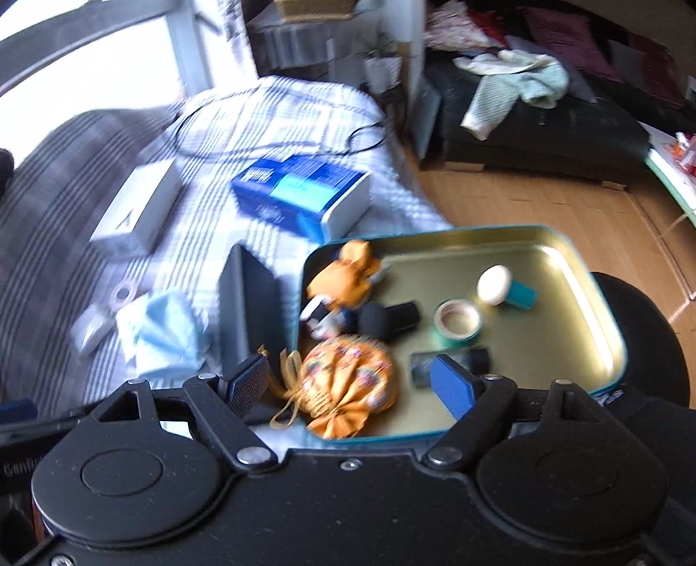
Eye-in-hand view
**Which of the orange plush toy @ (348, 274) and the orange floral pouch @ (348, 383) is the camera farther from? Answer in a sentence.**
From the camera's viewpoint, the farther of the orange plush toy @ (348, 274) and the orange floral pouch @ (348, 383) is the orange plush toy.

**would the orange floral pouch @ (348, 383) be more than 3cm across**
Yes

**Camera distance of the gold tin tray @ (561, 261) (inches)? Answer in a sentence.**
Looking through the camera, the gold tin tray @ (561, 261) is about 12.6in away.

